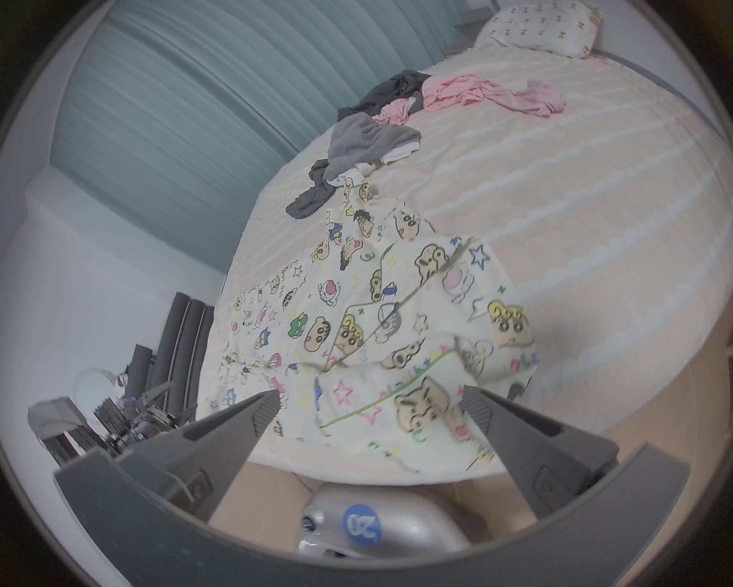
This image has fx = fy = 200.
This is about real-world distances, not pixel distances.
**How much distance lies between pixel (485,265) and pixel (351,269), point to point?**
6.8 inches

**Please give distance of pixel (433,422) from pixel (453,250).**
6.3 inches

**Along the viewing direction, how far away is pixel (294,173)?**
32.0 inches

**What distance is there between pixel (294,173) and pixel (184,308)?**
70.4 inches

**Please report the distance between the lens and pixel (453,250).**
7.5 inches

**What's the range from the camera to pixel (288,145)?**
46.4 inches

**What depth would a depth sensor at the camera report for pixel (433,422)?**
5.2 inches

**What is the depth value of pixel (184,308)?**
60.3 inches

